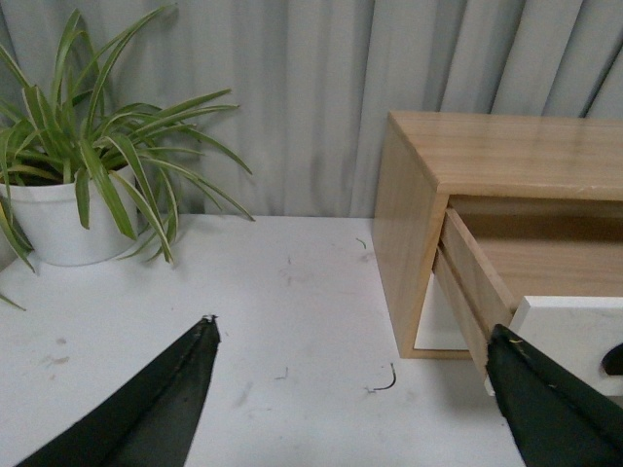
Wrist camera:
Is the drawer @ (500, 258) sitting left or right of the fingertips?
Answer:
That's right.
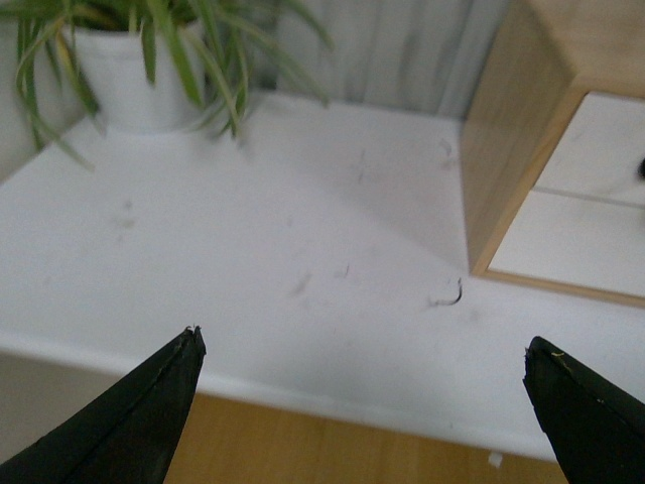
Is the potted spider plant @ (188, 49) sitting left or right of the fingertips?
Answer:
That's left.
